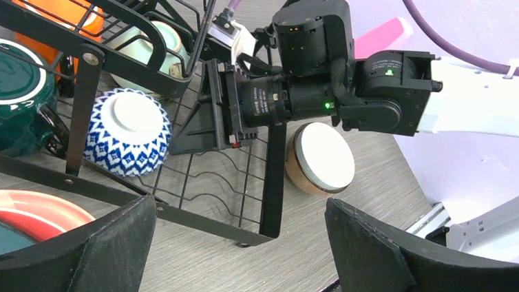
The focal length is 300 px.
Question: Tell me which is closer to the gripper's fingertips, the orange mug seen at [73, 14] or the green mug seen at [8, 120].
Answer: The green mug

Question: Which way across the photo must the dish rack seen at [235, 211] be dragged so that it reaches the orange mug seen at [73, 14]? Answer right or left.
Answer: Left

Question: To place the dish rack seen at [235, 211] at the orange mug seen at [73, 14], would a person move it down or up in the picture?
Answer: Up

Question: To get to the green mug seen at [8, 120], which way along the depth axis does the dish rack seen at [235, 211] move, closer to the camera or farther from it?
Answer: Closer

